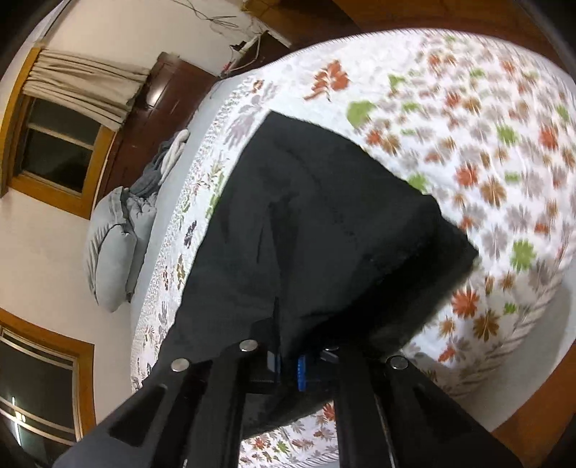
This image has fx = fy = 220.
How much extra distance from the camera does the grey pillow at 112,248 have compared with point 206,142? 41.8 cm
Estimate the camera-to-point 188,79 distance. 128.7 cm
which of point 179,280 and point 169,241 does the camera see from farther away point 169,241
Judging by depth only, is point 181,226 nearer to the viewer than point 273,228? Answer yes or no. no
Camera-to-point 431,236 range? 7.6 cm
